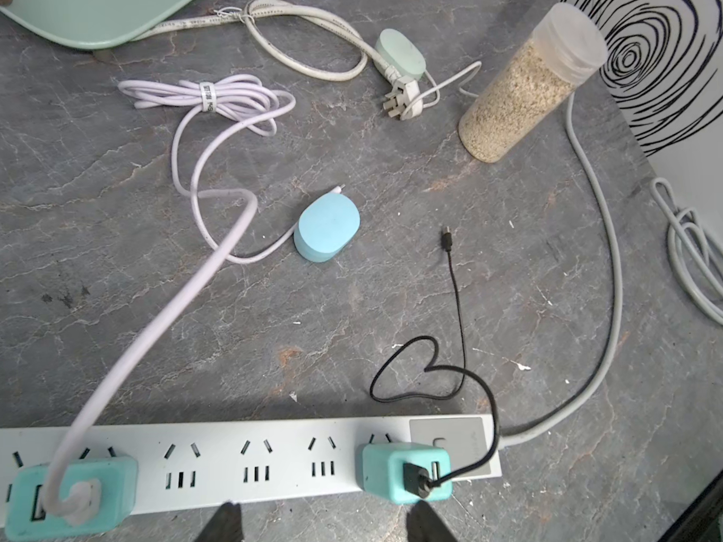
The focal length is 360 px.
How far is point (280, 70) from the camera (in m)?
0.349
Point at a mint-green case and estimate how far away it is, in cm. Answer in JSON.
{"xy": [399, 54], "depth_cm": 37.6}
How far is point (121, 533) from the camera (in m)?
0.208
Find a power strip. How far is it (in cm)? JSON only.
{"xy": [201, 462], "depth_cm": 20.5}
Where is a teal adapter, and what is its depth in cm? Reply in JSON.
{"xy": [118, 492], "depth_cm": 15.7}
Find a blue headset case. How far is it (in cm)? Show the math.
Position in the image: (326, 230)
Edges: (298, 252), (353, 202)
Size in the image = √((353 - 298)² + (252 - 202)²) = 74 px
Real size ≈ 6.3 cm
Depth = focal length × real size / size in the image = 360 × 6.3 / 74 = 30.6 cm
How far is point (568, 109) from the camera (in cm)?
49.4
